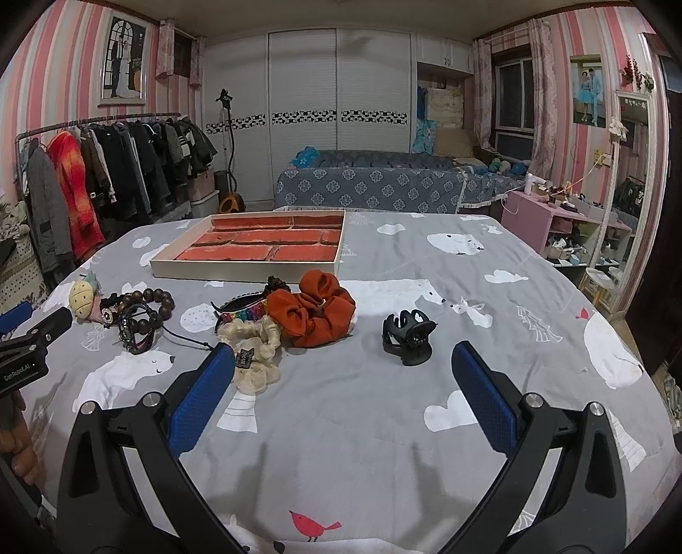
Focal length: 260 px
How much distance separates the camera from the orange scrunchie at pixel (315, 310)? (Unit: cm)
Estimated at 27.9 centimetres.
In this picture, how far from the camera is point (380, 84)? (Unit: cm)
Somewhere near 285.2 centimetres.
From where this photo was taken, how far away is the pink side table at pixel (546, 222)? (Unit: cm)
The pink side table at pixel (546, 222) sits about 127.9 centimetres away.
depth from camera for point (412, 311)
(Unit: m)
Estimated at 0.262 metres.
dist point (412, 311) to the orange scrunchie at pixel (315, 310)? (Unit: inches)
Somewhere around 4.0 inches.
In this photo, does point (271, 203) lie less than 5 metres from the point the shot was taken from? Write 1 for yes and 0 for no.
1
